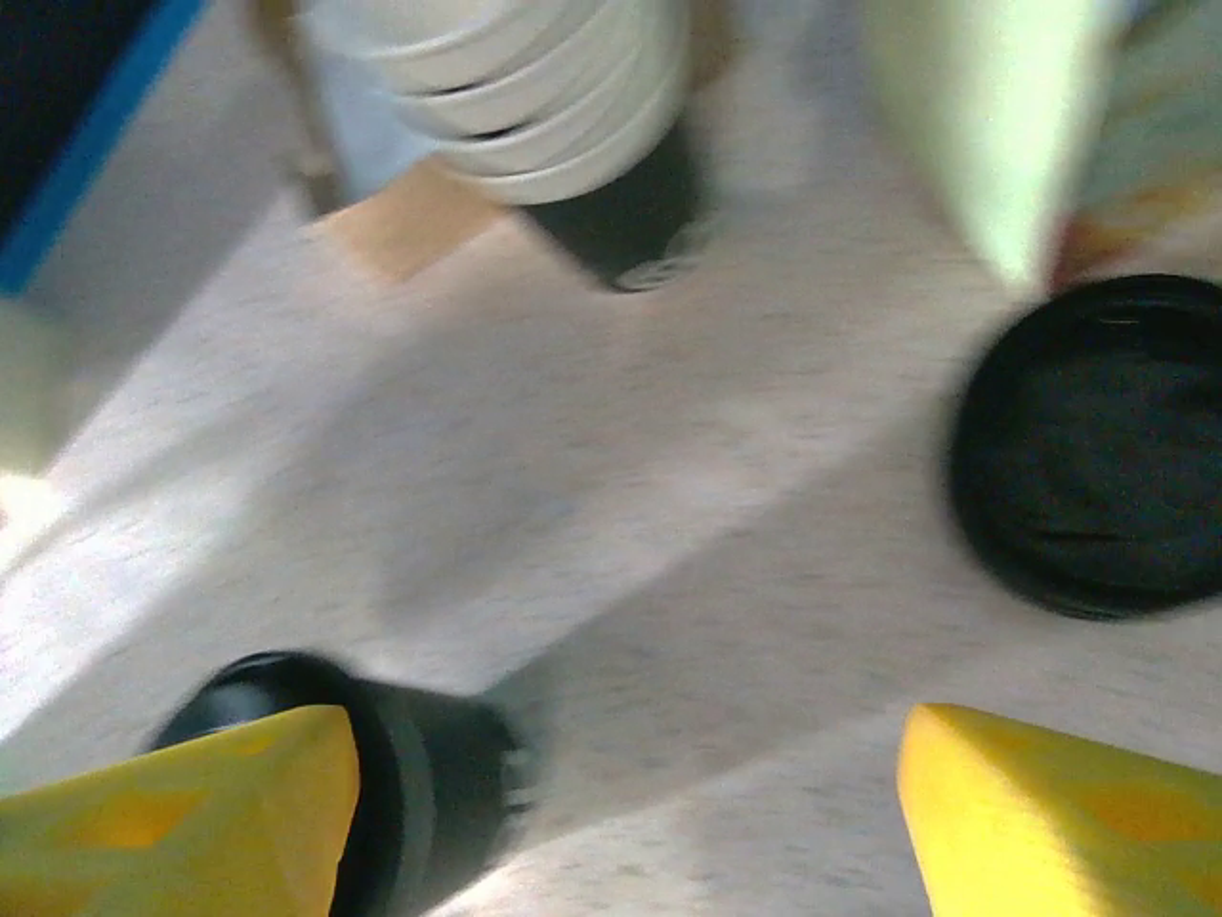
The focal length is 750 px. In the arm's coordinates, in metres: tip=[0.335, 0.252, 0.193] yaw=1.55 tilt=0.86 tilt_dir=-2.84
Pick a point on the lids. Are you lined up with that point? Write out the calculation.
Lids: at (1098, 449)
Where the gripper would land if lowered vertically: (809, 736)
Gap right in the image ≈ 0.096 m
Gap up in the image ≈ 0.079 m
Image right, in the arm's axes = (cos(yaw), sin(yaw)) = (cos(1.55), sin(1.55)) = (0.021, 1.000)
Image up, in the arm's axes = (-sin(yaw), cos(yaw)) = (-1.000, 0.021)
Move = gap right × image right + gap up × image up = 0.096 × (0.021, 1.000) + 0.079 × (-1.000, 0.021) = (-0.077, 0.098) m
New position = tip + move = (0.335, 0.252) + (-0.077, 0.098) = (0.258, 0.350) m
Distance to move = √((-0.077)² + 0.098²) = 0.125 m
Lined up (within 0.02 m)? 0.125 ≥ 0.02, so no
